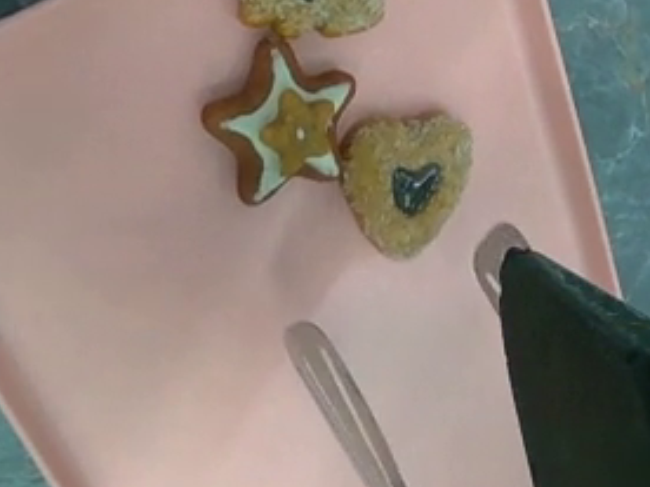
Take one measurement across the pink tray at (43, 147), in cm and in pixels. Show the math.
Real size ≈ 22.2 cm
Edge pixels: (26, 444), (587, 171)
Apparent size = √((587 - 26)² + (444 - 171)²) = 624 px
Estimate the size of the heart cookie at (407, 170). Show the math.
Real size ≈ 4.8 cm
Edge pixels: (407, 118), (407, 257)
Apparent size = 257 - 118 = 139 px
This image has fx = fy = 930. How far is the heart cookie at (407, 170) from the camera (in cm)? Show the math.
Depth = focal length · real size / apparent size = 930 · 4.8 / 139 = 32.1 cm
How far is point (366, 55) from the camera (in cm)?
30.6
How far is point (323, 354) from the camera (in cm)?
32.9
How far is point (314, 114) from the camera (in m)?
0.283
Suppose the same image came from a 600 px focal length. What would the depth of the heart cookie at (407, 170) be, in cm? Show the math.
Depth = focal length · real size / apparent size = 600 · 4.8 / 139 = 20.7 cm
